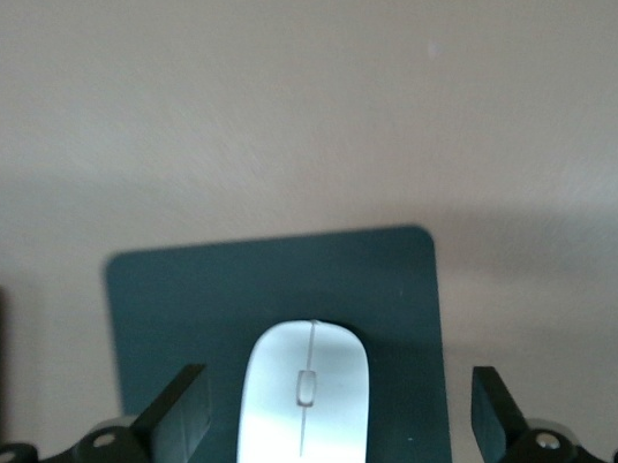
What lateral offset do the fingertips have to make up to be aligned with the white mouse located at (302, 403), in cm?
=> left by 1.8 cm
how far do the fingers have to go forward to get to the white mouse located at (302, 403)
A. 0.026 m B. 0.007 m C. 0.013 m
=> A. 0.026 m
